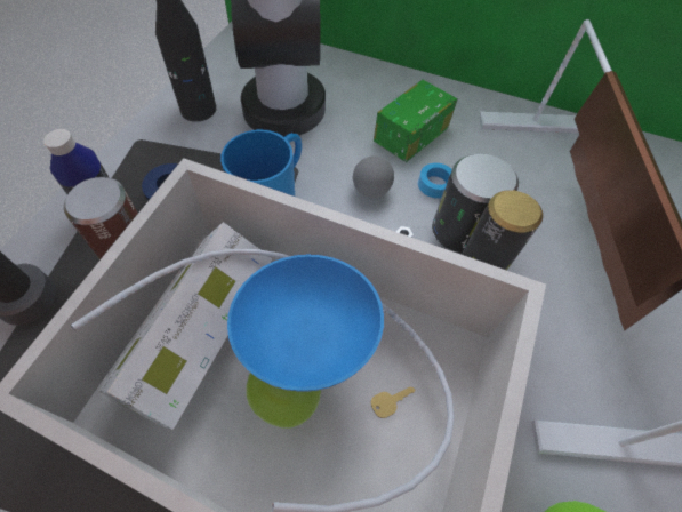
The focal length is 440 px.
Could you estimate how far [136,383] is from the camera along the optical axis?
1.275 feet

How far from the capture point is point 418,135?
640 millimetres

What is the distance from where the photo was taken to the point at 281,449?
448 mm

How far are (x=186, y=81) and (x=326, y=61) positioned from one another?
272mm

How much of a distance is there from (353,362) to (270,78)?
1.409ft

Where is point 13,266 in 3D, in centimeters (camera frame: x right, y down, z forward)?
(-36.5, 1.2, 46.4)

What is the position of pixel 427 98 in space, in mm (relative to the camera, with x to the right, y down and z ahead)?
(126, -230, 662)

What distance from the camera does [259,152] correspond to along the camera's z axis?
0.595 meters

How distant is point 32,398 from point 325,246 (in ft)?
1.047

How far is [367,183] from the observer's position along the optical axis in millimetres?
591

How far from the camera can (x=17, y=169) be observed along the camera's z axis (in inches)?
57.62

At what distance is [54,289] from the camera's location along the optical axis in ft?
1.706

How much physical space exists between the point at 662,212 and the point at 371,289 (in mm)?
267

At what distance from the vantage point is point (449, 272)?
1.478 ft

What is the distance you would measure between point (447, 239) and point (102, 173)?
446mm

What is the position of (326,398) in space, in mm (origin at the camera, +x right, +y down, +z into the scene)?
(-16, 152, 477)

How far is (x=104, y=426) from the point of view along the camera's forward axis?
0.447 m
